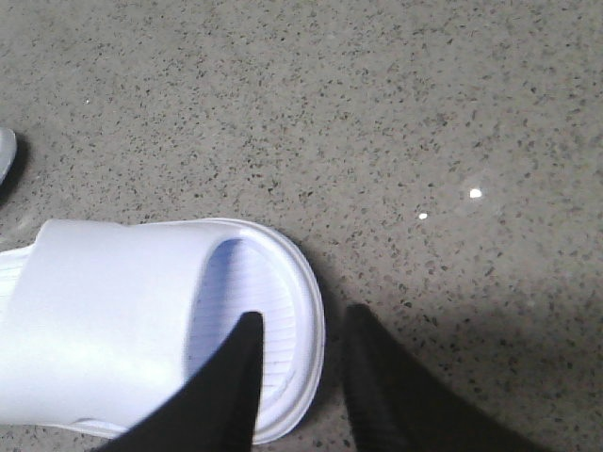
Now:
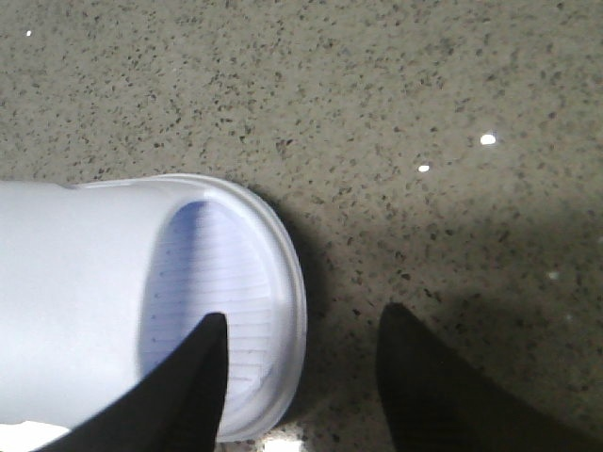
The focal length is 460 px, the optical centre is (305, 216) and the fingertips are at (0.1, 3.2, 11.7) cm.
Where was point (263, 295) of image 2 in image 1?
[288, 316]
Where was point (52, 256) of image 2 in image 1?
[114, 280]
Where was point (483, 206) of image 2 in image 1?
[472, 247]
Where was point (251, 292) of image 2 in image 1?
[277, 314]
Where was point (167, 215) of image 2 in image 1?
[209, 248]
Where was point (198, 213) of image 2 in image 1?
[232, 250]
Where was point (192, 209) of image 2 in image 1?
[227, 246]
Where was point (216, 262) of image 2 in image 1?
[247, 290]
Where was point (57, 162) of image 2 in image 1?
[108, 209]
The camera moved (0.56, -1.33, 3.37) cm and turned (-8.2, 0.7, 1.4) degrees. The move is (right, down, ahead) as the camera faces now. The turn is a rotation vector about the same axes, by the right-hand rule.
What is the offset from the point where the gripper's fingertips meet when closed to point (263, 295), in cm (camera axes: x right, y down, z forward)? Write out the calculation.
Match in image 1: (288, 316)
Lens distortion: small
With the camera's turn undone = (288, 316) rotated by (8.2, -0.7, -1.4) degrees = (284, 249)
Shift in y = 249 - 295 = -46 px
Pixels from centre = 249 - 216 = 33 px
Depth = (focal length * move down - pixels from centre * move ahead) / shift = (460 * (-1.33) - 33 * 3.37) / (-46) = (-611.8 - 111.21) / (-46) = -723.01 / (-46) = 15.7 cm
Right of the camera = (x - centre x) * depth / focal length = (263 - 305) * 15.7 / 460 = -1.4 cm
Down from the camera = (y - centre y) * depth / focal length = (295 - 216) * 15.7 / 460 = 2.7 cm
From the fingertips = (right, down, depth) - fingertips = (-1.4, 2.7, 15.7) - (0.1, 3.2, 11.7) = (-1.5, -0.5, 4.0) cm
Between the fingers? no
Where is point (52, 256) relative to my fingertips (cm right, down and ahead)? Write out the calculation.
Match in image 1: (114, 280)
Lens distortion: small
With the camera's turn undone = (114, 280) rotated by (8.2, -0.7, -1.4) degrees = (110, 219)
Shift in x = 110 - 52 = 58 px
Pixels from centre = 110 - 305 = -195 px
Depth = (focal length * move right - pixels from centre * move ahead) / shift = (460 * 0.56 - (-195) * 3.37) / 58 = (257.6 - (-657.15)) / 58 = 914.75 / 58 = 15.8 cm
Right of the camera = (x - centre x) * depth / focal length = (52 - 305) * 15.8 / 460 = -8.7 cm
Down from the camera = (y - centre y) * depth / focal length = (256 - 216) * 15.8 / 460 = 1.4 cm
From the fingertips = (right, down, depth) - fingertips = (-8.7, 1.4, 15.8) - (0.1, 3.2, 11.7) = (-8.8, -1.8, 4.1) cm
Between the fingers? no
